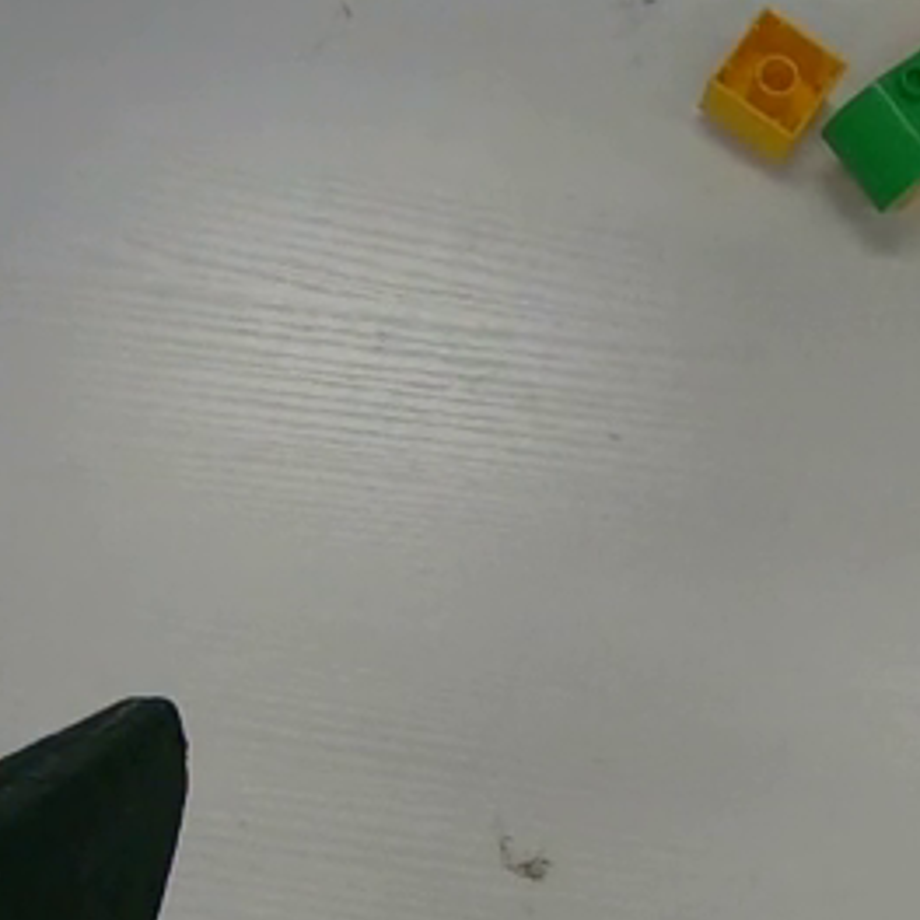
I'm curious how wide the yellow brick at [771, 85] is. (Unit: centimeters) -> 3.1 cm
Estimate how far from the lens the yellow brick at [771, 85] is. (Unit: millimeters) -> 425 mm
